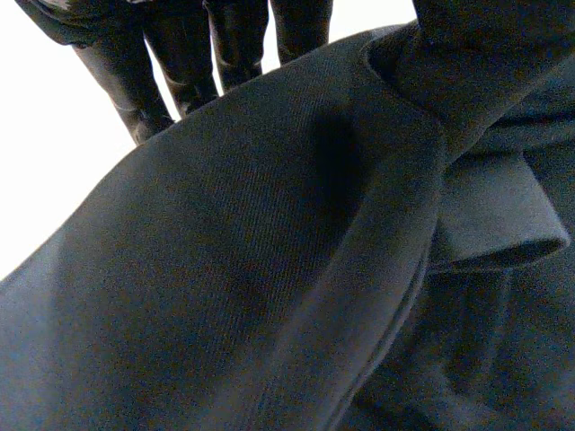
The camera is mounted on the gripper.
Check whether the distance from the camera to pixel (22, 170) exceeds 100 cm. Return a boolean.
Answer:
false
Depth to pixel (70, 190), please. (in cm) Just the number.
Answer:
59.7
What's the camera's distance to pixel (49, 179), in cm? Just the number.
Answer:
58.6
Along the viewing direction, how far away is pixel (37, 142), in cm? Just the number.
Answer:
57.7
